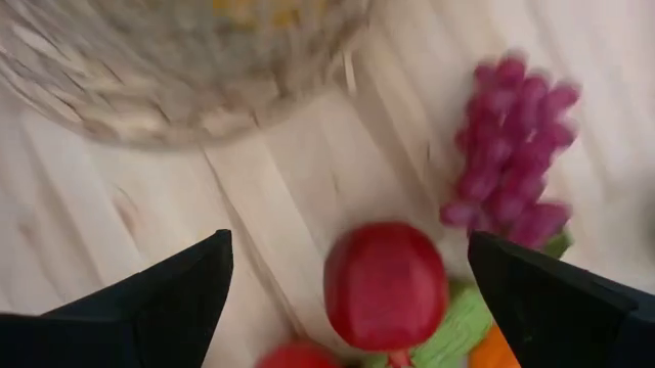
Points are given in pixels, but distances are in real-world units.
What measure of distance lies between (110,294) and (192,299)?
19 millimetres

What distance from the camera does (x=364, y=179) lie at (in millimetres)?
251

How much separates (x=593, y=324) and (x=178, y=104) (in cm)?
26.2

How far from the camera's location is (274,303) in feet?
0.880

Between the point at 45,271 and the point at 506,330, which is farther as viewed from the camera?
the point at 45,271

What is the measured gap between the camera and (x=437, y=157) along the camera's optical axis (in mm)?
243

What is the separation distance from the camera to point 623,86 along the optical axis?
0.226 metres

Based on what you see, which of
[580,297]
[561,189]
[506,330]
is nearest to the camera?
[580,297]

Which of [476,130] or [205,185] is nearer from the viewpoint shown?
[476,130]

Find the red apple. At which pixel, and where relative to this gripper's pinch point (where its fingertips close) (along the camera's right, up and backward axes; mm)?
(385,284), offset (24, -38, -80)

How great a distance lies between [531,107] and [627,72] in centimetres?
10.5

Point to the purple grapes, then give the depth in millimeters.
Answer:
(517, 153), 191 millimeters

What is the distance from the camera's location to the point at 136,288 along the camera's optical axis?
66 mm

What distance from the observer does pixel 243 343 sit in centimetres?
27.5

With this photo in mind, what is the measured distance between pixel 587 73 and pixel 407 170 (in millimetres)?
140

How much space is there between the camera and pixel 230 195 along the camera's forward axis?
26.4 cm

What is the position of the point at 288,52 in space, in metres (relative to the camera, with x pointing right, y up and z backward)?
(-0.026, 0.095, -0.237)

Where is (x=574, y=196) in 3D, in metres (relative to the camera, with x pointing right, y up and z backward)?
(0.179, -0.008, -0.235)

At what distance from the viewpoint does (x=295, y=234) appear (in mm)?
261
